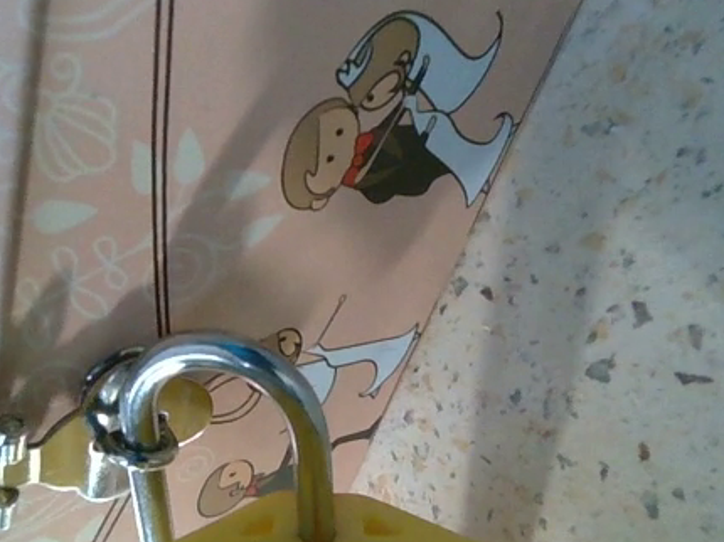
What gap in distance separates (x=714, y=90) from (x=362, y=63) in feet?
0.138

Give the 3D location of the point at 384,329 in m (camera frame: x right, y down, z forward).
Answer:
(0.004, 0.010, 0.110)

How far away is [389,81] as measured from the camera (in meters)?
0.083

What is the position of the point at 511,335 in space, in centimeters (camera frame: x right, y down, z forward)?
(2.3, 1.0, 10.3)

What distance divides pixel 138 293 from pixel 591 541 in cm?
7.1

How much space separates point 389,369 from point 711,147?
0.060m

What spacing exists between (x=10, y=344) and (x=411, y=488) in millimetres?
76

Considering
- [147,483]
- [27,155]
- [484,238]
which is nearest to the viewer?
[27,155]

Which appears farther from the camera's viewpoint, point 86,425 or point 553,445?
point 553,445

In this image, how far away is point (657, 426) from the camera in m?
0.087

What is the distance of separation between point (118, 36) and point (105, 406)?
0.043 meters

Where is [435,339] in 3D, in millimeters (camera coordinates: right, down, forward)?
(12, 12, 115)

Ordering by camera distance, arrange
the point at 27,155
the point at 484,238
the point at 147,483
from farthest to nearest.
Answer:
the point at 484,238, the point at 147,483, the point at 27,155

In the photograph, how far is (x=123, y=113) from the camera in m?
0.065

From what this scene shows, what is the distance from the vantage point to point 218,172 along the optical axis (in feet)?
0.245

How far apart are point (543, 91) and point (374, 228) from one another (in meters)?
0.032

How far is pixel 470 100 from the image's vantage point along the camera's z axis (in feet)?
0.303

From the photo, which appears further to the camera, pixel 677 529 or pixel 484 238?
pixel 484 238

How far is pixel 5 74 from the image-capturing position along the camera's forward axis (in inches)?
2.19

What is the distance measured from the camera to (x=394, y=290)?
106 millimetres

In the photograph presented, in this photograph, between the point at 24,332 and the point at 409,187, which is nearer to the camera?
the point at 24,332

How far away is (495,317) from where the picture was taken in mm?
105

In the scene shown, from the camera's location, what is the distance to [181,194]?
73 millimetres
